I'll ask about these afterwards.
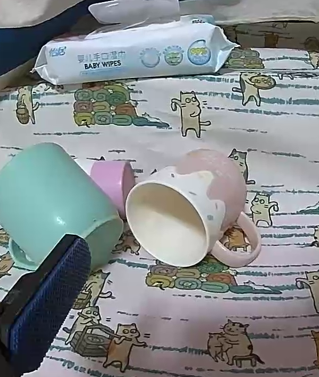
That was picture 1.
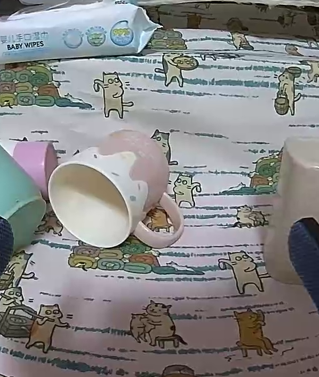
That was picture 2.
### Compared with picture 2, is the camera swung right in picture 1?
no

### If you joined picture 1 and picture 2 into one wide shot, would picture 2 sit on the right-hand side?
yes

